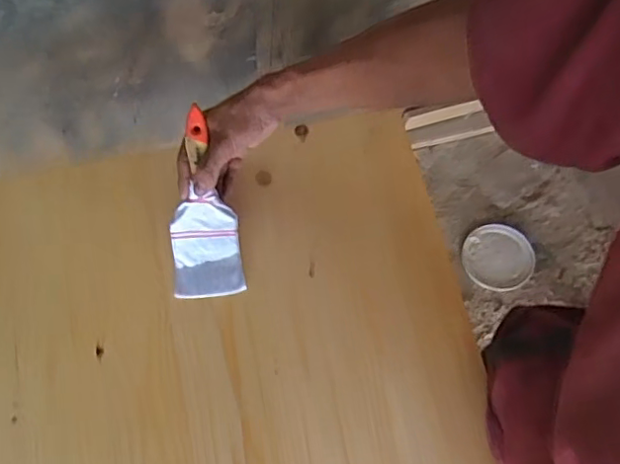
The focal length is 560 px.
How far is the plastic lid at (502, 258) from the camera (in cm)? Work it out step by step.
Opposite edges: (460, 258), (535, 258)
Actual span parallel to the image plane ~ 19.6 cm
Apparent span = 535 - 460 = 75 px
Distance from the camera = focal length * actual span / apparent span = 560 * 19.6 / 75 = 146.3 cm
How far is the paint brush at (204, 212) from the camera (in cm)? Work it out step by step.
Opposite edges: (193, 104), (219, 298)
Actual span parallel to the image plane ~ 21.8 cm
Apparent span = sqrt((219 - 193)**2 + (298 - 104)**2) = 196 px
Distance from the camera = focal length * actual span / apparent span = 560 * 21.8 / 196 = 62.3 cm
